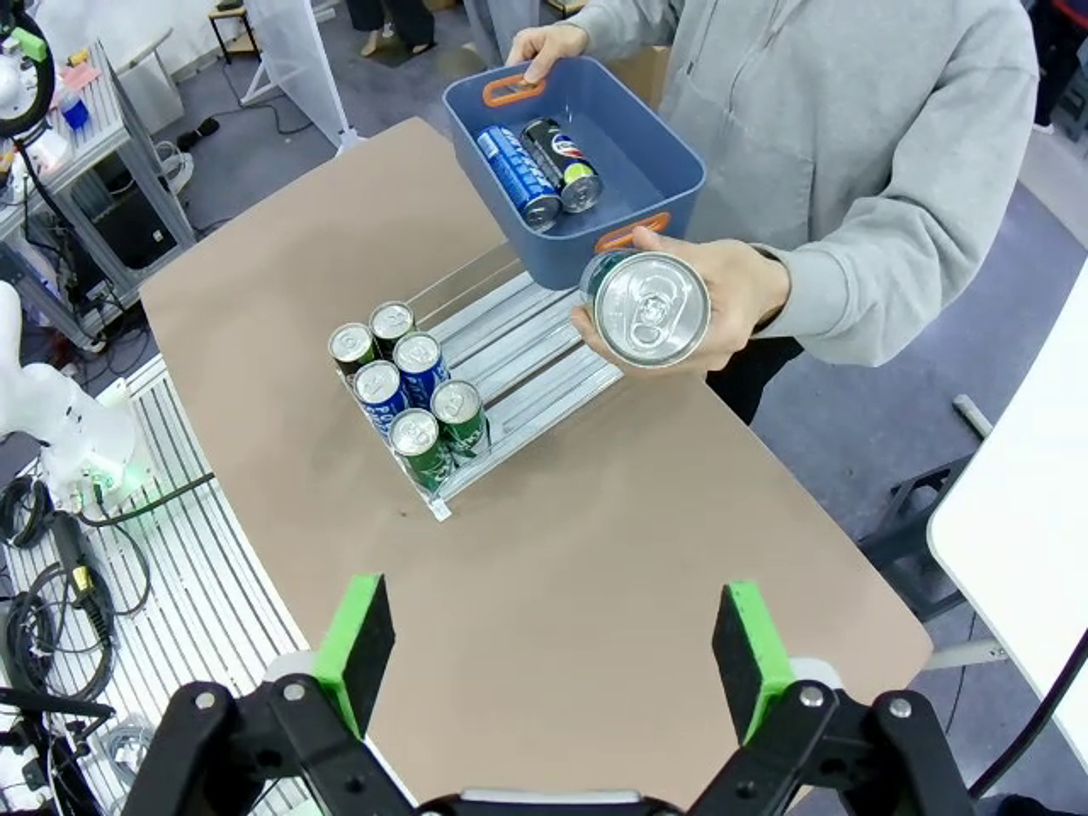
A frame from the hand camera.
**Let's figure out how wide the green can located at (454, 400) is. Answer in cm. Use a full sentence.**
The green can located at (454, 400) is roughly 4.8 centimeters across.

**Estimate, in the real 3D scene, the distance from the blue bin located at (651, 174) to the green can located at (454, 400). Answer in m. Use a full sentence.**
As the crow flies, the blue bin located at (651, 174) to the green can located at (454, 400) is 0.336 meters.

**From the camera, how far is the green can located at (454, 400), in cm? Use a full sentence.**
The camera sees the green can located at (454, 400) at a depth of 62.4 centimeters.

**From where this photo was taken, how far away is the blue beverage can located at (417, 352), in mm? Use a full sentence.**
The distance from the camera to the blue beverage can located at (417, 352) is 648 millimeters.

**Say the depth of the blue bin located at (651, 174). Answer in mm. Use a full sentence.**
The blue bin located at (651, 174) is at a depth of 647 millimeters.

